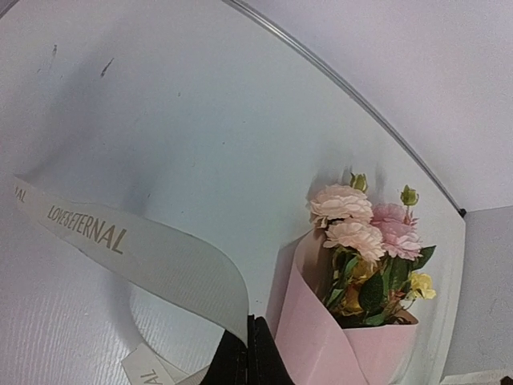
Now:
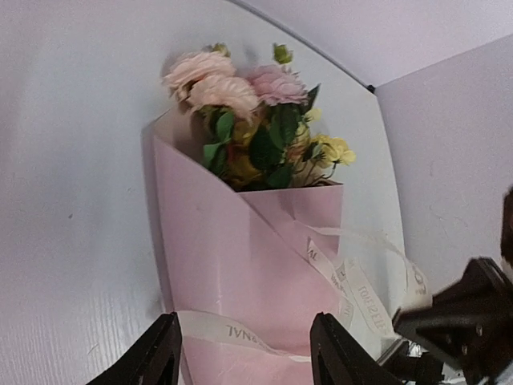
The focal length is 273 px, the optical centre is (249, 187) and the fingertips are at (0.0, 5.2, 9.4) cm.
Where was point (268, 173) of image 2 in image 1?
[370, 314]
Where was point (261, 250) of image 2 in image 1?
[343, 379]
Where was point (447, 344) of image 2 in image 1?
out of view
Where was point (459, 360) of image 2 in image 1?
out of view
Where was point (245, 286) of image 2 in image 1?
out of view
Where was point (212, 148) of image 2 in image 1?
[338, 292]
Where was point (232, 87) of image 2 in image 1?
[369, 240]
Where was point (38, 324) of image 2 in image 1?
out of view
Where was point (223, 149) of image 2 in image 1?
[344, 291]
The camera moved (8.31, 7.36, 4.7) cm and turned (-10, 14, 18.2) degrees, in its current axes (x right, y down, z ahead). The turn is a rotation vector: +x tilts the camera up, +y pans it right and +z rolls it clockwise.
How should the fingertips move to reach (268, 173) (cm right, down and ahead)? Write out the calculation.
In image 1: (370, 314)
Lens distortion: too large to triangulate
Depth by eye ≈ 29.2 cm
Right of the camera = (x - centre x) * depth / focal length = (268 - 249) * 29.2 / 273 = 2.0 cm
Down from the camera = (y - centre y) * depth / focal length = (173 - 187) * 29.2 / 273 = -1.5 cm
From the fingertips = (right, down, depth) - fingertips = (2.0, -1.5, 29.2) - (0.0, 5.2, 9.4) = (2.0, -6.7, 19.8) cm
Would the fingertips close on that exact spot? no
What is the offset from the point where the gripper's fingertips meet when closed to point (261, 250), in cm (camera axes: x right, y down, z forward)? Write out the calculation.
In image 1: (343, 379)
Lens distortion: too large to triangulate
Depth by eye ≈ 26.2 cm
Right of the camera ≈ 1.2 cm
Down from the camera ≈ 6.2 cm
From the fingertips = (right, down, depth) - fingertips = (1.2, 6.2, 26.2) - (0.0, 5.2, 9.4) = (1.2, 1.0, 16.8) cm
Would the fingertips close on that exact spot? no
